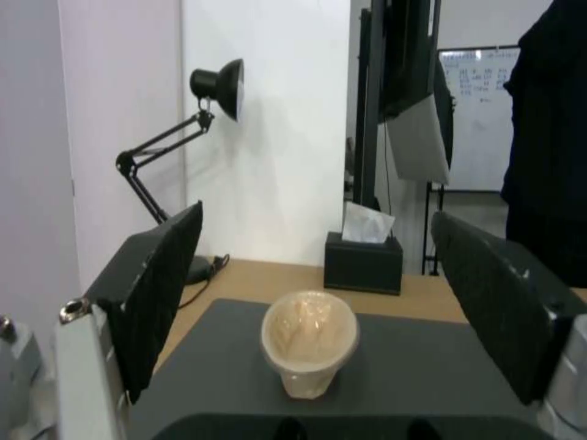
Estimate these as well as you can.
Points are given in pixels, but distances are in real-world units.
Question: Tell me the distance between the spot at pixel [57, 36] and the spot at pixel [145, 223].
Answer: 20.8 inches

Question: how far away is the spot at pixel [375, 302] from the spot at pixel [447, 166]
Answer: 55.1 inches

Question: Depth to the spot at pixel [479, 95], please.
Answer: 104.8 inches

Question: depth of the spot at pixel [490, 81]
Answer: 103.3 inches

Question: Which object, the spot at pixel [447, 166] or the spot at pixel [375, 302], has more distance to the camera?
Answer: the spot at pixel [447, 166]

Question: Given 20 inches, is the spot at pixel [145, 223] nearer the camera than that?
Answer: no

Question: Which is nearer to the camera, would you say: the spot at pixel [416, 343] or the spot at pixel [57, 36]?
Answer: the spot at pixel [416, 343]

